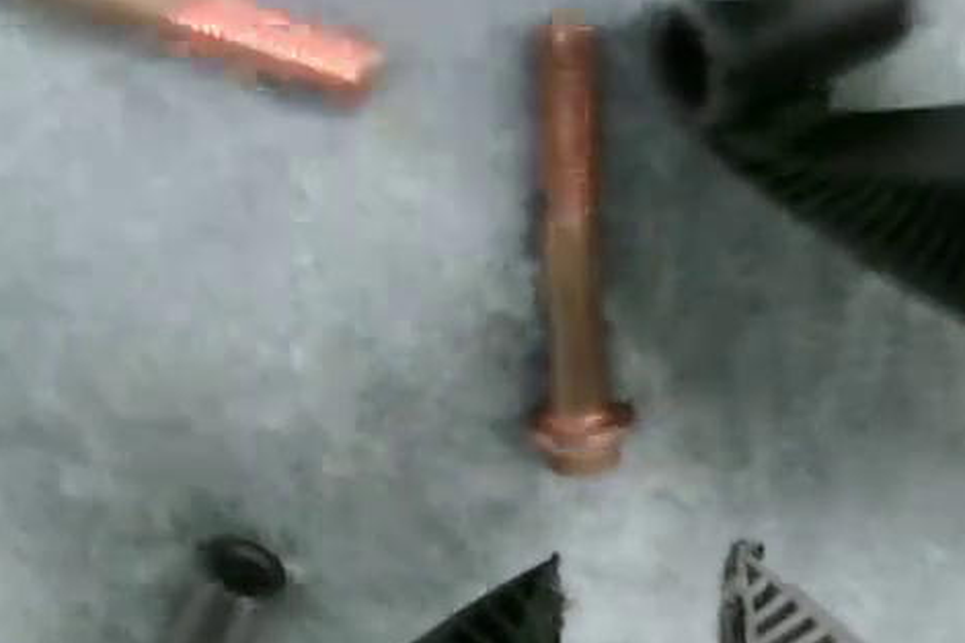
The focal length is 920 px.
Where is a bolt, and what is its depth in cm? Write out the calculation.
Location: (567, 229)
Endpoints: (579, 473), (591, 28)
Span in pixels = √((591 − 579)² + (473 − 28)²) = 445 px
True span ≈ 7.7 cm
Depth = focal length × true span / span in pixels = 920 × 7.7 / 445 = 15.9 cm
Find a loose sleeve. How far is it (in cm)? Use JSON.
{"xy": [218, 617], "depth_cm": 18.6}
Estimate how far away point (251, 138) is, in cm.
15.0
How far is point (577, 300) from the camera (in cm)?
16.2
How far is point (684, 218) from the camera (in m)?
0.160
